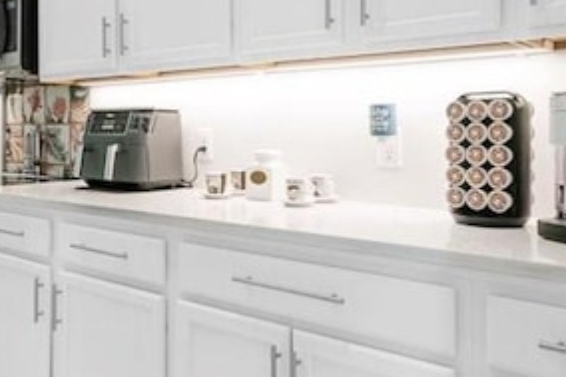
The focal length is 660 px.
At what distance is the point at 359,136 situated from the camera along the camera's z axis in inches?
89.6

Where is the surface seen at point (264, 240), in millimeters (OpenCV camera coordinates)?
(-55, 128, 1693)

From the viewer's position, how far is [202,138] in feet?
8.75

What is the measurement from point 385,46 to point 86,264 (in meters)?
1.14

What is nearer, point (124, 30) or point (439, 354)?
point (439, 354)

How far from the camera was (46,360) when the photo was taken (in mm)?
2258

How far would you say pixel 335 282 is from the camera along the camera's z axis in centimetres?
158

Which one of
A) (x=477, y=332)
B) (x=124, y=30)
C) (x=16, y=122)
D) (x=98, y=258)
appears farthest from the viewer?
(x=16, y=122)

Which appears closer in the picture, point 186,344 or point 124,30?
point 186,344

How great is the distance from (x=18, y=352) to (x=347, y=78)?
5.06 feet

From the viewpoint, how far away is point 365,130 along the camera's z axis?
89.0 inches

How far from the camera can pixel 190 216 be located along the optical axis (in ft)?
6.01

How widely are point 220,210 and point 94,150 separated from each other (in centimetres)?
83

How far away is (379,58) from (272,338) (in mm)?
915

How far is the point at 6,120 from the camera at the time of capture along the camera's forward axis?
11.5 ft

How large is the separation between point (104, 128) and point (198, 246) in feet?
3.21

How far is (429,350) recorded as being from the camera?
1.48 m

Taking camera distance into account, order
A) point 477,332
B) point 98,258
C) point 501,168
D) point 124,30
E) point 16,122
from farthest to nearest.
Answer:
point 16,122 → point 124,30 → point 98,258 → point 501,168 → point 477,332

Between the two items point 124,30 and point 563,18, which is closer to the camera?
point 563,18

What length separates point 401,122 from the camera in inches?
85.7

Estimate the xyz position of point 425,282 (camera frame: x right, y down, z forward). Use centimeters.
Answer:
(29, 19, 147)

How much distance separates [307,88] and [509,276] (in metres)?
1.18

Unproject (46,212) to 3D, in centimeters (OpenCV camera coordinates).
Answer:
(-82, 9, 221)
